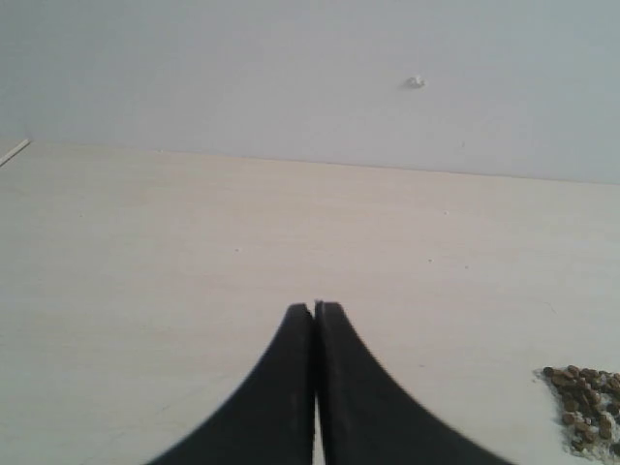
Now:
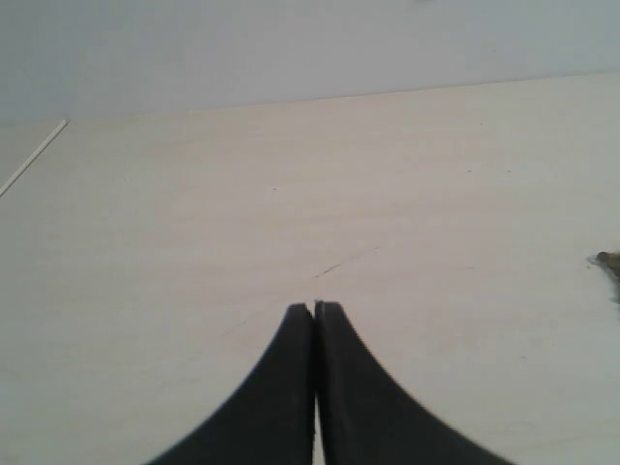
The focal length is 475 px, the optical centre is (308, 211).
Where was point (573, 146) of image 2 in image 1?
[528, 252]
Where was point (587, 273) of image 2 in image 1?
[532, 388]
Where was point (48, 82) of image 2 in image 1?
[18, 99]
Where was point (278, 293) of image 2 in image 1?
[224, 367]
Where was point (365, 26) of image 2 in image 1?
[348, 102]
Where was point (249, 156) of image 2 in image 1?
[215, 209]
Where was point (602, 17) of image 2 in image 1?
[564, 132]
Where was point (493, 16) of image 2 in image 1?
[467, 115]
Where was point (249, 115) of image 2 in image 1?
[221, 166]
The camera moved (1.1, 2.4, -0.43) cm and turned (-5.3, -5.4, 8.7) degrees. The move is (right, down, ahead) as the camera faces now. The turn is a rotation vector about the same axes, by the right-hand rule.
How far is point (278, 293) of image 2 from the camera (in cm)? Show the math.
Match in image 1: (224, 367)
Lens distortion: small
Corrected for the turn = (224, 367) rotated by (5.3, 5.4, -8.7) degrees = (291, 326)
Parallax in y = 326 - 293 = 33 px
Pixels from centre = 326 - 211 = 115 px
Depth = (focal length * move down - pixels from centre * move ahead) / parallax = (475 * 2.4 - 115 * (-0.43)) / 33 = (1140 - (-49.45)) / 33 = 1189.45 / 33 = 36.0 cm
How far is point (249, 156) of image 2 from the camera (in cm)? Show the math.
Match in image 1: (215, 209)
Lens distortion: small
Corrected for the turn = (215, 209) rotated by (5.3, 5.4, -8.7) degrees = (258, 176)
Parallax in y = 176 - 156 = 20 px
Pixels from centre = 176 - 211 = -35 px
Depth = (focal length * move down - pixels from centre * move ahead) / parallax = (475 * 2.4 - (-35) * (-0.43)) / 20 = (1140 - 15.05) / 20 = 1124.95 / 20 = 56.2 cm
